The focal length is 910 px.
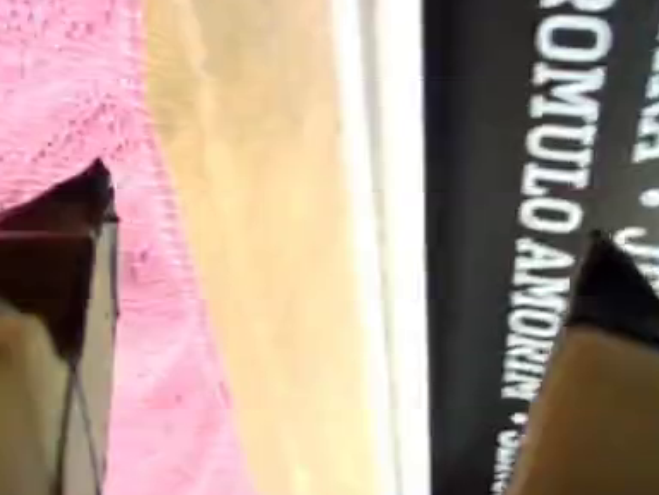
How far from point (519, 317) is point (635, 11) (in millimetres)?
204

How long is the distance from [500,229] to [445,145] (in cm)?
6.0

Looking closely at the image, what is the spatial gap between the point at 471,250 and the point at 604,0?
0.531 feet

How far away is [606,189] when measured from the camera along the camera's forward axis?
426mm

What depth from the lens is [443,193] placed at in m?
0.456

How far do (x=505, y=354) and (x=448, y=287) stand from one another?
0.065m

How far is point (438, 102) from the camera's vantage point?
41.4 centimetres

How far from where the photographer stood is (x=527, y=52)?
381 millimetres

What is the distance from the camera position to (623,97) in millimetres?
386

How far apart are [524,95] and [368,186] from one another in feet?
0.309

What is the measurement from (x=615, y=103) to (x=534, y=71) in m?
0.036

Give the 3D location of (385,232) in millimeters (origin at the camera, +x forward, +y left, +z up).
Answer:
(368, -22, 6)

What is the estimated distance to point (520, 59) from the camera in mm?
384

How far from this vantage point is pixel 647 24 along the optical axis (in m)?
0.358

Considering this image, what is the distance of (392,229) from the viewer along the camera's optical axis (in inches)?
14.48

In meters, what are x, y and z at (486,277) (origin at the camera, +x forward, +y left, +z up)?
(0.496, -0.084, -0.016)

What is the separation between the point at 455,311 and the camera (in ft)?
1.727

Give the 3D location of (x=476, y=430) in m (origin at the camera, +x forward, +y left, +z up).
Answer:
(0.620, -0.098, -0.123)
